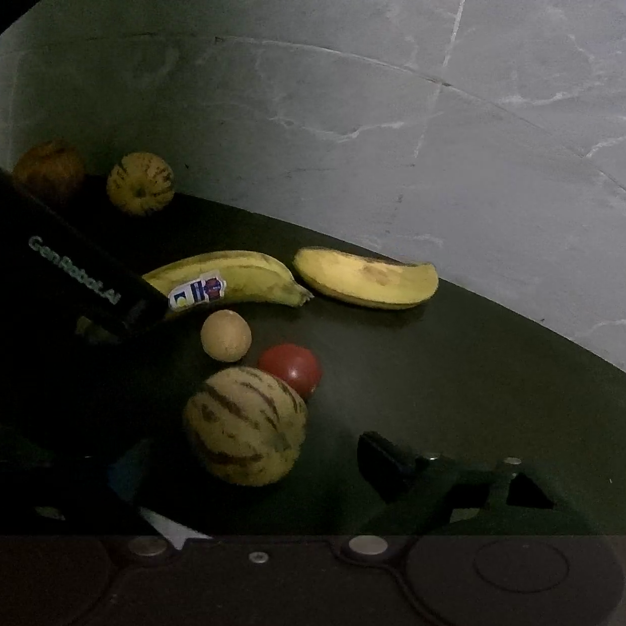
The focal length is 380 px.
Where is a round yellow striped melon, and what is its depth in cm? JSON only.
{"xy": [244, 421], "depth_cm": 14.0}
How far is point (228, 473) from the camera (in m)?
0.142
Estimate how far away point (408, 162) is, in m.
0.225
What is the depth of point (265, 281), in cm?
21.9
